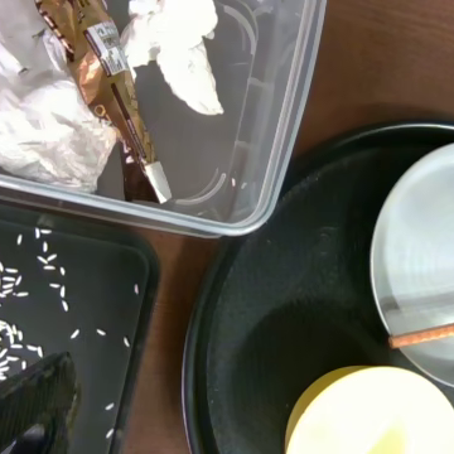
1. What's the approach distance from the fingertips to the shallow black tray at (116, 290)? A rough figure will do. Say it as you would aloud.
fifteen centimetres
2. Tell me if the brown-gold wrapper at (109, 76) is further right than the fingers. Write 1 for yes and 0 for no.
0
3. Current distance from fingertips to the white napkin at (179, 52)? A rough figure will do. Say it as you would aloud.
twenty-three centimetres
